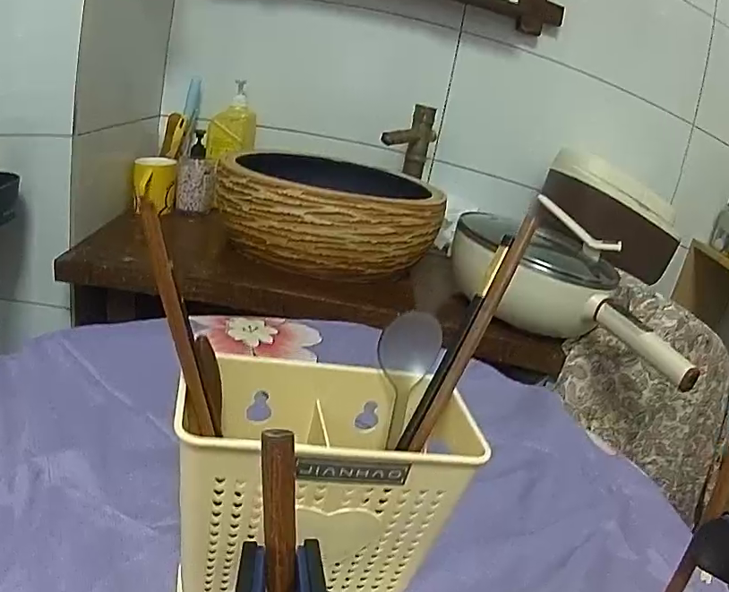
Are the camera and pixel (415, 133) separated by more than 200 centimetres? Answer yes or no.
no
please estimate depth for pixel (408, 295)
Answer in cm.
85.4 centimetres
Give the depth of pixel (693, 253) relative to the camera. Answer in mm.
1215 millimetres
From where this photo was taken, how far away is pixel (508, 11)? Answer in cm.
99.9 centimetres
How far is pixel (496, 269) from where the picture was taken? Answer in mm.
293 millimetres
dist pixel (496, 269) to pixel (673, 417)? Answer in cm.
75.3 centimetres
